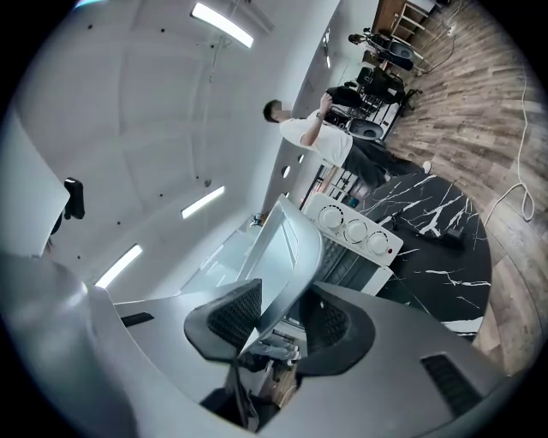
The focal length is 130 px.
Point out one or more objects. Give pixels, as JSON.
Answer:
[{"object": "tray", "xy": [287, 249]}]

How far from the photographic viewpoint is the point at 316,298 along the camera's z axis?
8.0 cm

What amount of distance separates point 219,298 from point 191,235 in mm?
3984

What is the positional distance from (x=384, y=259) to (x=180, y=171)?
3592mm

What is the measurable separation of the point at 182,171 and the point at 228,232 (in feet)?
6.809

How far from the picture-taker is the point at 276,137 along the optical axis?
9.195 ft

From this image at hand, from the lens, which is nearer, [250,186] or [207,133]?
[207,133]

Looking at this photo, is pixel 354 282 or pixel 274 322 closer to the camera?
pixel 274 322

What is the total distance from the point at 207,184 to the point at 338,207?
2.742 meters

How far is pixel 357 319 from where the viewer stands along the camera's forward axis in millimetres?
49

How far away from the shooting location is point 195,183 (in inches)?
121.47

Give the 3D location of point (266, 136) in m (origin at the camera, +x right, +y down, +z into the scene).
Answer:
(-0.321, -2.021, 2.858)

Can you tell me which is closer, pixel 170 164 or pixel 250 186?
pixel 170 164

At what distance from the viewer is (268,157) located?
126.46 inches

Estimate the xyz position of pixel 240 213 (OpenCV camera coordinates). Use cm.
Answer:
(-139.9, -18.1, 445.4)

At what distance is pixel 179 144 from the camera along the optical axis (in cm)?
209.9

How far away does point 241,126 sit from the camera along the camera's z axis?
2.867 meters

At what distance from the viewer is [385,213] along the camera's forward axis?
0.376 m
